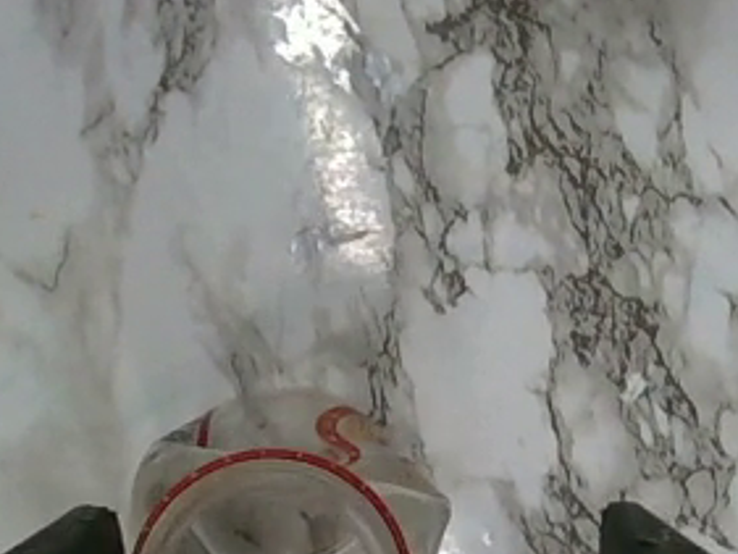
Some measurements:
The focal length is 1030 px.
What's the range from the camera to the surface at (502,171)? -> approximately 28.1 cm
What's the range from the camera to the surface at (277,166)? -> approximately 27.9 cm
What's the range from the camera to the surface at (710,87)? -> approximately 28.4 cm
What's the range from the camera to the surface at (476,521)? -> approximately 27.8 cm
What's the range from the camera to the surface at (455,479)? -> approximately 27.8 cm
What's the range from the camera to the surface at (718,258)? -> approximately 28.3 cm
